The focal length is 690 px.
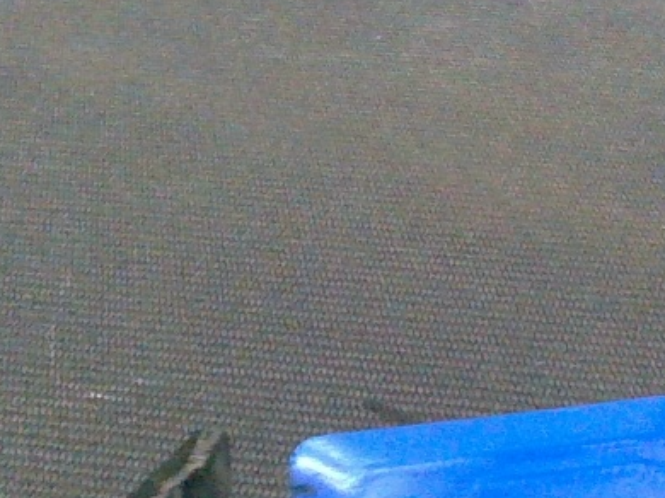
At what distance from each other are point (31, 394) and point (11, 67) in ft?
0.428

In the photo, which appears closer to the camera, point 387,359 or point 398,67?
point 387,359

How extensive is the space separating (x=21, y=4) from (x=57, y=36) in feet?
0.095

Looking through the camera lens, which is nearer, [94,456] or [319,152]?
[94,456]

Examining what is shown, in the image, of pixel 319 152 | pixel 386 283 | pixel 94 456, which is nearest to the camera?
pixel 94 456

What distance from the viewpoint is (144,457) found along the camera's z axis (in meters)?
0.146

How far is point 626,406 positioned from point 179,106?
0.180 meters

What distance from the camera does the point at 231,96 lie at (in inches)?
8.89

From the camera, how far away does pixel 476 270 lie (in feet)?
0.573

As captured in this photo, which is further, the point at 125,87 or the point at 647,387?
the point at 125,87

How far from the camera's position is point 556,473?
0.068 metres

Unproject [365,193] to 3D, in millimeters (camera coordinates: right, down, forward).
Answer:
(9, -15, 194)

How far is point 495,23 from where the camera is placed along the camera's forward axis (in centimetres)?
24.9

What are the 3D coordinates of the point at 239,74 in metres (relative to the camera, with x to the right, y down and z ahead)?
(-0.030, -0.057, 0.233)

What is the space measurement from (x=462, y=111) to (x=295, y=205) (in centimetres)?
6.4

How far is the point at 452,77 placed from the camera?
22.8 cm

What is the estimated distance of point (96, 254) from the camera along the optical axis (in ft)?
0.603

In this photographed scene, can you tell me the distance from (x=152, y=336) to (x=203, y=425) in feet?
0.092

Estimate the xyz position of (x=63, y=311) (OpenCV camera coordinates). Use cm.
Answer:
(-6.6, 1.6, 17.2)

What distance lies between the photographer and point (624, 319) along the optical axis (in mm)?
163

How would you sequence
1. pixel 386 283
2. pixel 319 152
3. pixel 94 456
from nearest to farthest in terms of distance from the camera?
pixel 94 456
pixel 386 283
pixel 319 152

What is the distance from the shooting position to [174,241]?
18.6cm

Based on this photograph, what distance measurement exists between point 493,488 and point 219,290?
0.118 metres
